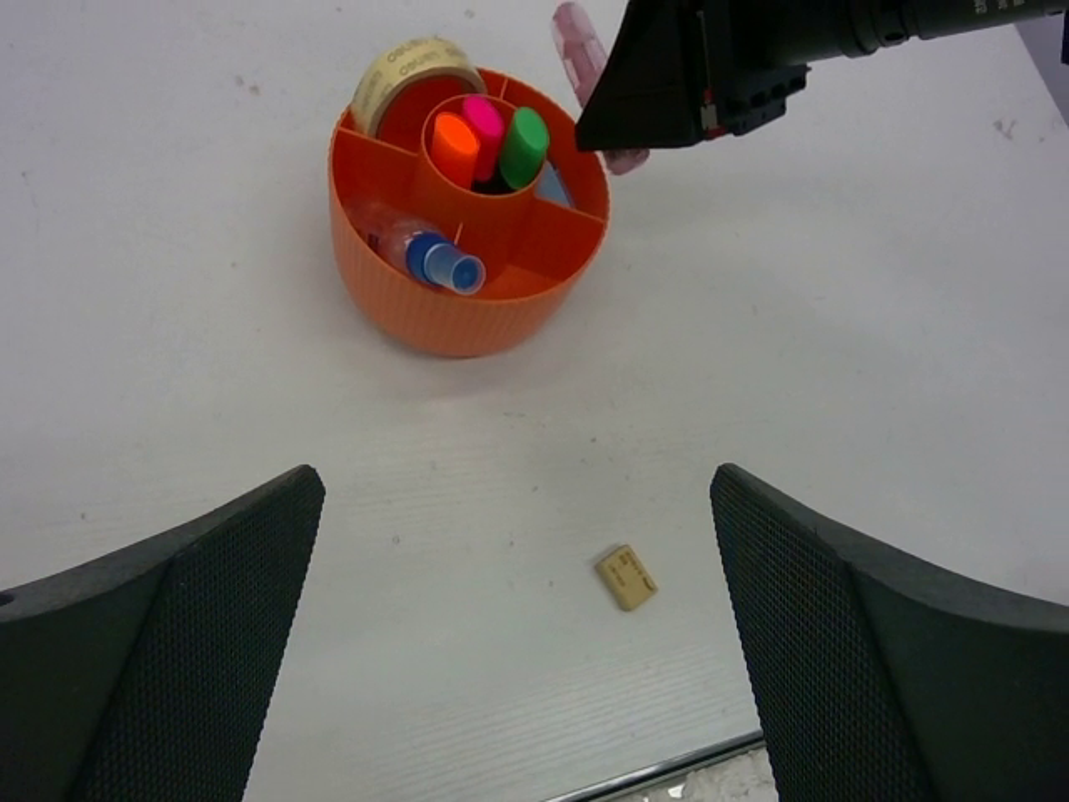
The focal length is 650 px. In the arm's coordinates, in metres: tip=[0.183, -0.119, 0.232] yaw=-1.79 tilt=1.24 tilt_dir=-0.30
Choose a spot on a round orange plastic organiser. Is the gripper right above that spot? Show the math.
Round orange plastic organiser: pixel (537, 243)
Spot straight below the gripper: (421, 605)
Offset right in the picture ~ 0.046 m
Offset up in the picture ~ 0.195 m
Picture right, in the arm's axes = (cos(yaw), sin(yaw)) = (cos(-1.79), sin(-1.79)) = (-0.217, -0.976)
Picture up, in the arm's axes = (-sin(yaw), cos(yaw)) = (0.976, -0.217)
Move = offset right * picture right + offset up * picture up = 0.046 * (-0.217, -0.976) + 0.195 * (0.976, -0.217) = (0.180, -0.087) m
Target = tip + move = (0.183, -0.119) + (0.180, -0.087) = (0.363, -0.206) m
Distance to move = sqrt(0.180**2 + (-0.087)**2) = 0.200 m
Lined up (within 0.02 m)? 0.200 >= 0.02, so no
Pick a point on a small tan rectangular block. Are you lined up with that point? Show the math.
Small tan rectangular block: pixel (622, 572)
Spot straight below the gripper: (421, 605)
Offset right in the picture ~ 0.113 m
Offset up in the picture ~ 0.021 m
Picture right, in the arm's axes = (cos(yaw), sin(yaw)) = (cos(-1.79), sin(-1.79)) = (-0.217, -0.976)
Picture up, in the arm's axes = (-sin(yaw), cos(yaw)) = (0.976, -0.217)
Move = offset right * picture right + offset up * picture up = 0.113 * (-0.217, -0.976) + 0.021 * (0.976, -0.217) = (-0.004, -0.115) m
Target = tip + move = (0.183, -0.119) + (-0.004, -0.115) = (0.179, -0.234) m
Distance to move = sqrt((-0.004)**2 + (-0.115)**2) = 0.115 m
Lined up (within 0.02 m)? 0.115 >= 0.02, so no
